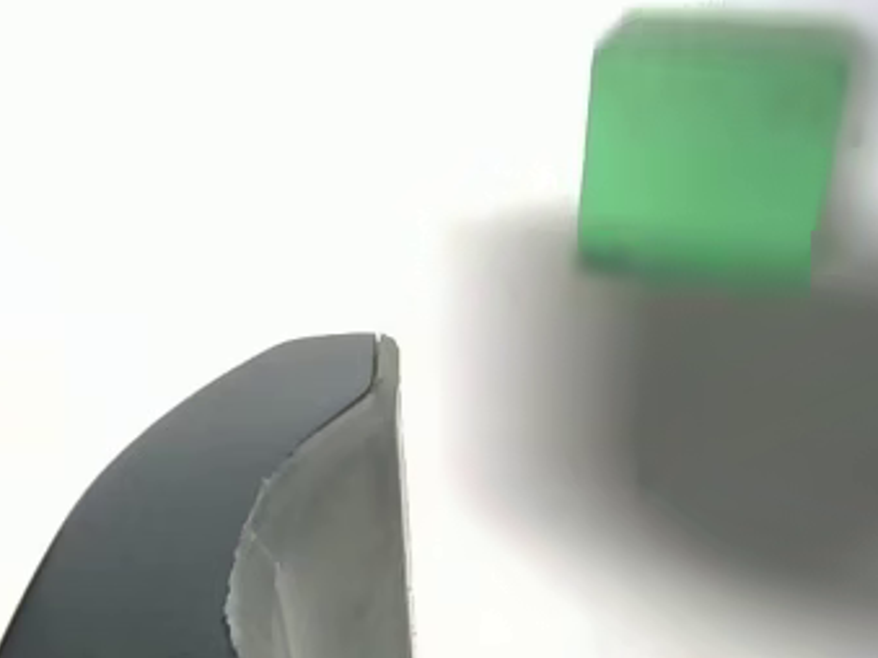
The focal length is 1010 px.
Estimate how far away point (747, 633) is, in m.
0.263
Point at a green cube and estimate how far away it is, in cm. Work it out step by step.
Location: (716, 112)
Opposite edges: (696, 276), (726, 19)
Span in the image = sqrt((726 - 696)^2 + (276 - 19)^2) = 259 px
Actual span: about 4.9 cm
Depth = focal length * actual span / span in the image = 1010 * 4.9 / 259 = 19.1 cm
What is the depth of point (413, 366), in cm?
25.5
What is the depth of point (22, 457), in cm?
31.9
